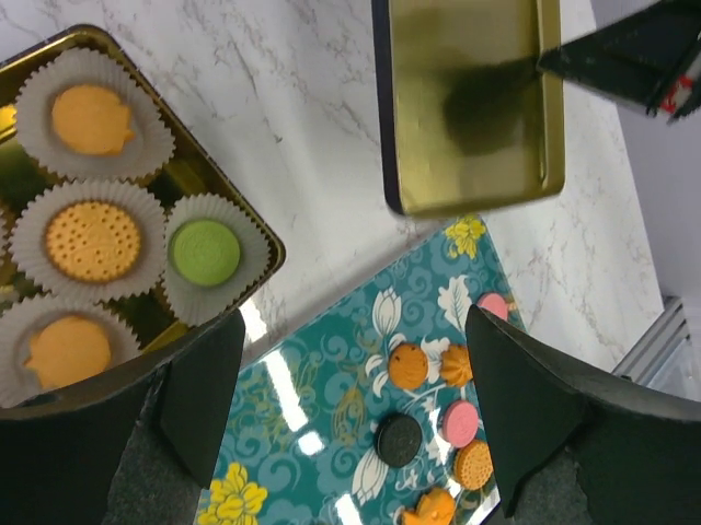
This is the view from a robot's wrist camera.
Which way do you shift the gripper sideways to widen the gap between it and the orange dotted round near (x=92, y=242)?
right
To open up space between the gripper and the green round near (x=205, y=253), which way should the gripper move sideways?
right
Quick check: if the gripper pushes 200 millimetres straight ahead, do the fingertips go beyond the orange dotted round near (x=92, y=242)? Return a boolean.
true
